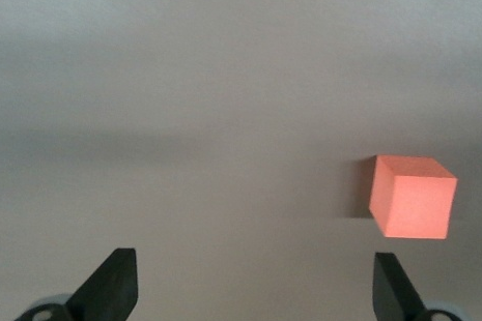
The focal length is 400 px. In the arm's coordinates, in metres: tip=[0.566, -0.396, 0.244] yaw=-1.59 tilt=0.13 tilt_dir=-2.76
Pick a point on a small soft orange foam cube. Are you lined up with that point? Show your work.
Small soft orange foam cube: at (413, 187)
Spot straight below the gripper: (258, 133)
Offset right in the image: about 0.139 m
Offset up in the image: about -0.040 m
Image right, in the arm's axes = (cos(yaw), sin(yaw)) = (cos(-1.59), sin(-1.59)) = (-0.019, -1.000)
Image up, in the arm's axes = (-sin(yaw), cos(yaw)) = (1.000, -0.019)
Move = offset right * image right + offset up * image up = 0.139 * (-0.019, -1.000) + (-0.040) * (1.000, -0.019) = (-0.043, -0.138) m
Goal = tip + move = (0.566, -0.396) + (-0.043, -0.138) = (0.523, -0.534) m
Length of the move = sqrt((-0.043)^2 + (-0.138)^2) = 0.145 m
Lined up (within 0.02 m)? 0.145 >= 0.02, so no
